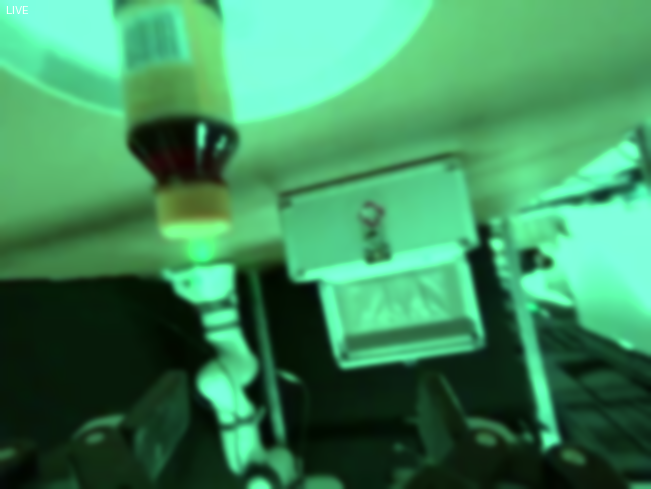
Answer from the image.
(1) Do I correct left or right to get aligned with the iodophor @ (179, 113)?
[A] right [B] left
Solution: B
